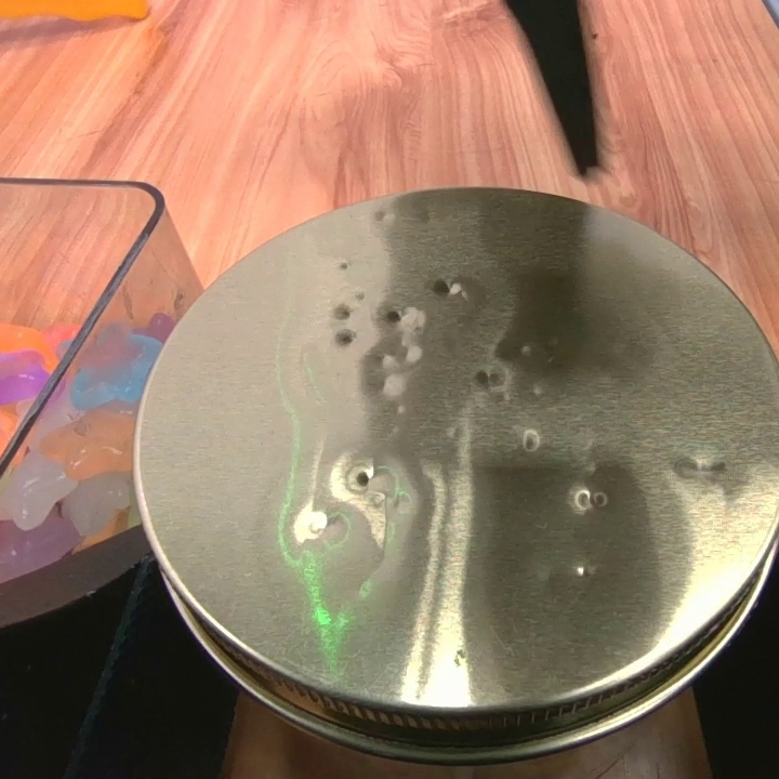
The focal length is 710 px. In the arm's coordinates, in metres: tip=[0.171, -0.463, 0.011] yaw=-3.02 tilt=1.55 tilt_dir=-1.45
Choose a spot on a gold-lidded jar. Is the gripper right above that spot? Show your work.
Gold-lidded jar: pixel (453, 422)
Going straight down, the gripper lands at: (468, 485)
Offset right in the picture ≈ 0.005 m (measured parallel to the ground, though from here the point appears left of the landing spot)
Offset up in the picture ≈ -0.028 m (measured parallel to the ground, though from here the point appears above the landing spot)
Picture right, in the arm's axes = (cos(yaw), sin(yaw)) = (cos(-3.02), sin(-3.02)) = (-0.993, -0.121)
Picture up, in the arm's axes = (-sin(yaw), cos(yaw)) = (0.121, -0.993)
Move = offset right × picture right + offset up × picture up = 0.005 × (-0.993, -0.121) + (-0.028) × (0.121, -0.993) = (-0.008, 0.027) m
Goal = tip + move = (0.171, -0.463) + (-0.008, 0.027) = (0.163, -0.436) m
Distance to move = √((-0.008)² + 0.027²) = 0.028 m
Lined up (within 0.02 m)? 0.028 ≥ 0.02, so no
